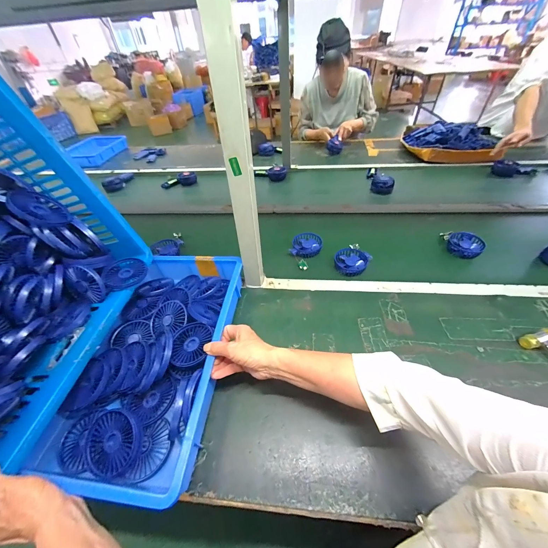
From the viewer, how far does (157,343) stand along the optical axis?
0.44 meters

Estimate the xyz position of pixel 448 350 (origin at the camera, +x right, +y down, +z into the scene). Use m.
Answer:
(0.343, 0.151, 0.471)

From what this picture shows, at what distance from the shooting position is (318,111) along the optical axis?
136.6 cm

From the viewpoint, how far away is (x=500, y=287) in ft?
1.88

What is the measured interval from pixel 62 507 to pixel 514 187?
1.53m

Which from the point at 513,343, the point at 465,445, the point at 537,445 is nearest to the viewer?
the point at 537,445

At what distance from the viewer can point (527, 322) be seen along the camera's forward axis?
50.8cm

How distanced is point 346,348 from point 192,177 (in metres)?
1.01

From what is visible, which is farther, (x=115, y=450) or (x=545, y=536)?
(x=115, y=450)

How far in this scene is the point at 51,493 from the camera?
29.1cm

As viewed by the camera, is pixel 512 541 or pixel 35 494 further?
pixel 35 494

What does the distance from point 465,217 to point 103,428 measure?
1136mm

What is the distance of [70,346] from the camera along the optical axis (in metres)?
0.43

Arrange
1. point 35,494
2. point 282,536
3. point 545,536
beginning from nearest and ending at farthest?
point 545,536 → point 35,494 → point 282,536

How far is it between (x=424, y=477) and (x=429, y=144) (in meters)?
1.30

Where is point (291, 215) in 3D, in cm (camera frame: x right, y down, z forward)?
(6.6, -21.9, 90.0)

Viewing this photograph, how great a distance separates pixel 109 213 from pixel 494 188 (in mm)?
1380

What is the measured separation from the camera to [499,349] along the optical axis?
46.7 cm

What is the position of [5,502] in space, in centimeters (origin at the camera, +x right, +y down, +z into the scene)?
(-30.5, 26.0, 27.2)

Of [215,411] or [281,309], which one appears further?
[281,309]

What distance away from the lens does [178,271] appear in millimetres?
611

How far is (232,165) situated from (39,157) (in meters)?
0.34

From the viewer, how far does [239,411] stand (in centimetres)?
42.1
